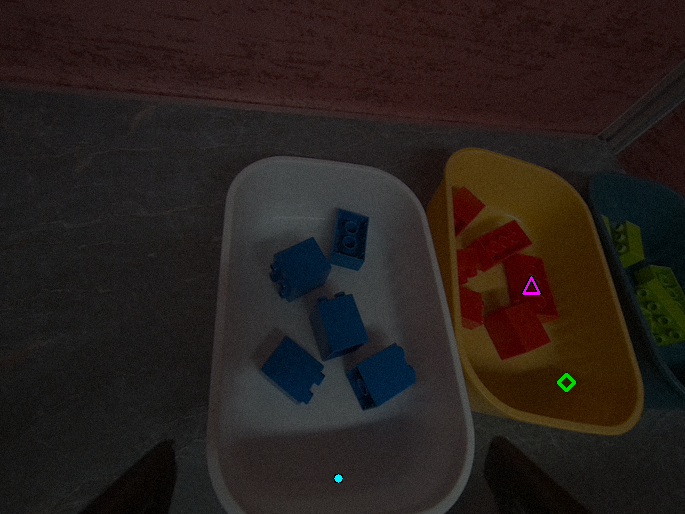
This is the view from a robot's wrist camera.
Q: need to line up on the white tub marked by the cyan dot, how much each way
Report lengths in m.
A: right 0.007 metres, down 0.140 metres
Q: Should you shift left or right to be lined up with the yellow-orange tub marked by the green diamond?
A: right
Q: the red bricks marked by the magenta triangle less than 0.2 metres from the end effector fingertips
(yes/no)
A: no
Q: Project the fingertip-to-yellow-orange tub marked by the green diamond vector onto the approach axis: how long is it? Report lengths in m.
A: 0.159 metres
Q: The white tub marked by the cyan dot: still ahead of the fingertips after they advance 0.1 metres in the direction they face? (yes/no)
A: no
